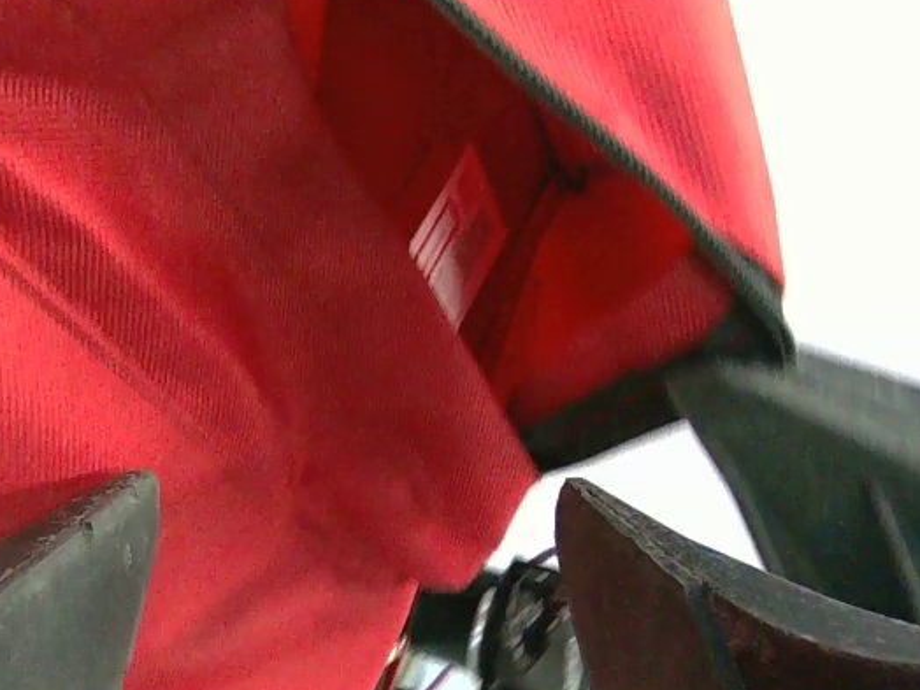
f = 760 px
**Are you pointing at the red fabric at [25, 273] closely enough that the miss is under 3.6 cm?**
No.

**How far forward must the end effector still travel before its fingertips draw even with the black zipper at [748, 281]?**
1.1 cm.

**From the jaws, how far left or right is the black zipper at [748, 281]?**
6.4 cm right.

